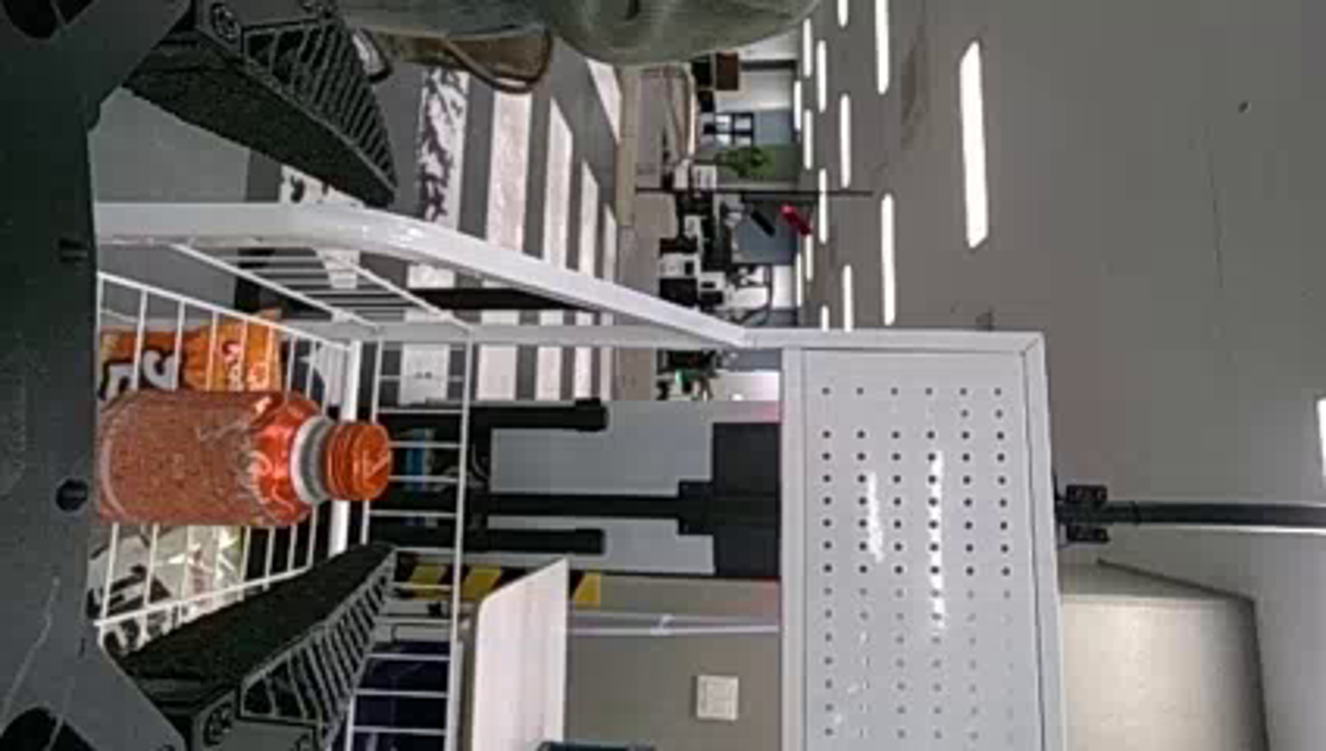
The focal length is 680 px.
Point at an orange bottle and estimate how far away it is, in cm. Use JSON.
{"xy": [214, 458], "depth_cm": 30.0}
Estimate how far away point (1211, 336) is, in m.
2.098
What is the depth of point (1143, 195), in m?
2.470
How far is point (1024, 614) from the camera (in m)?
0.471
